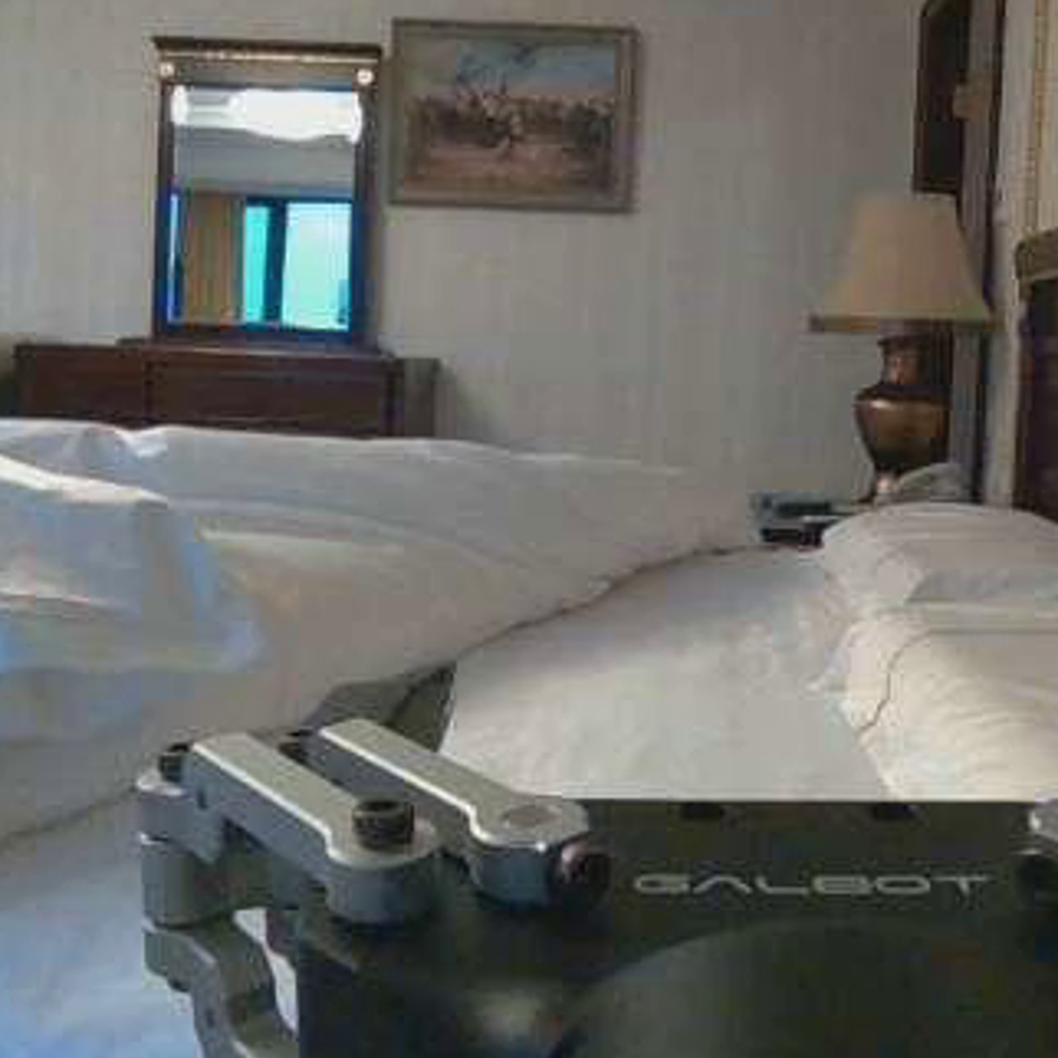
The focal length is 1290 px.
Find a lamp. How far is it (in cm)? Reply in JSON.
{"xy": [905, 287], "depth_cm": 283.4}
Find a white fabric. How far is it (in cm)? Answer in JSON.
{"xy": [892, 556], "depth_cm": 180.7}
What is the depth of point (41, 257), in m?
4.214
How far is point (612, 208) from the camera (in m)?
4.239
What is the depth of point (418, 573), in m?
1.426
